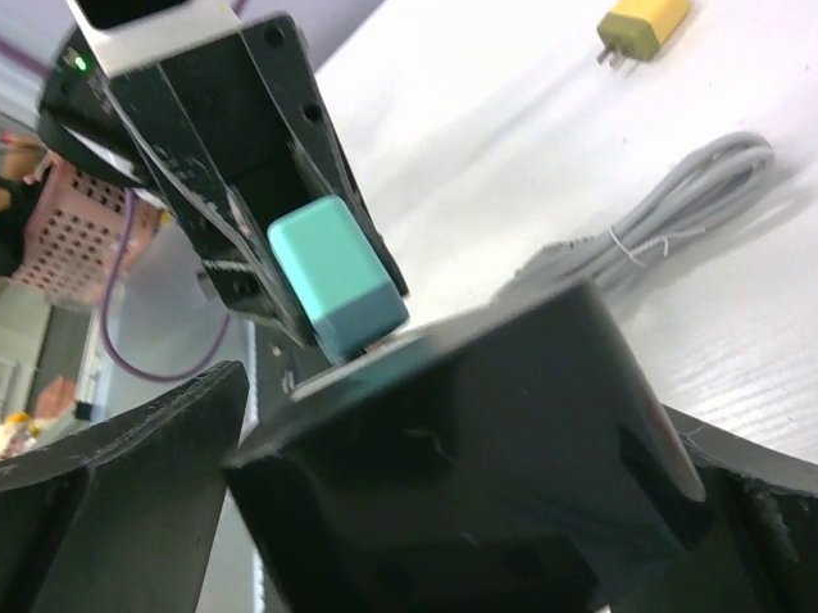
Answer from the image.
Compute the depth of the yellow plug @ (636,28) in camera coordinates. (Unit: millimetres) 371
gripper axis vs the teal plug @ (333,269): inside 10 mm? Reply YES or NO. NO
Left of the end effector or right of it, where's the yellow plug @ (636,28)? right
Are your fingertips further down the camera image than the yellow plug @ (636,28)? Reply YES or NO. YES
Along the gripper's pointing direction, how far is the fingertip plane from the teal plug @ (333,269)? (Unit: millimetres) 30
